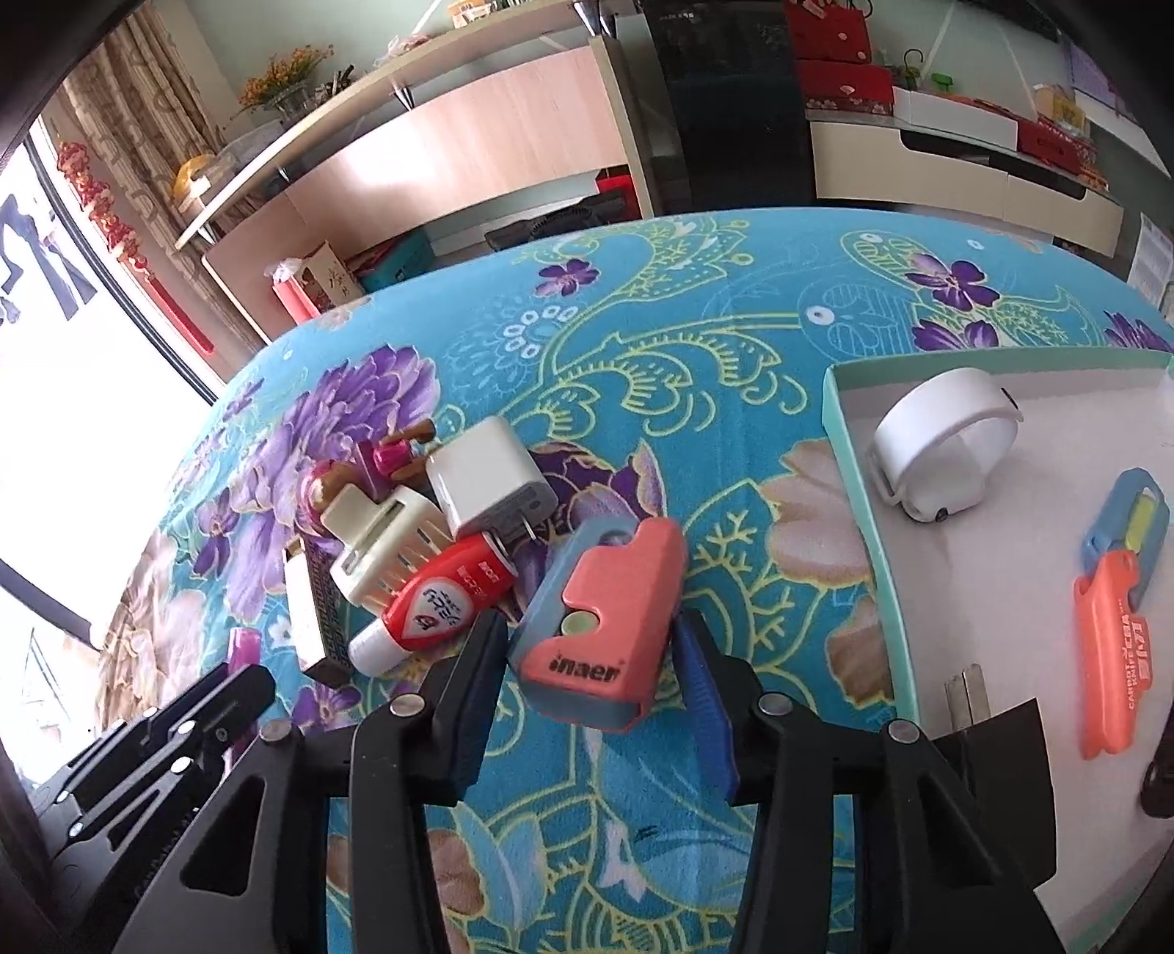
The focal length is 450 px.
Width-wise, the white charger block at (486, 481) comes in at 41 millimetres.
The 3D distance between the white charger block at (486, 481) and the white tape roll at (927, 435) comes to 155 millimetres.
The scene depth at the white tape roll is 106 millimetres.
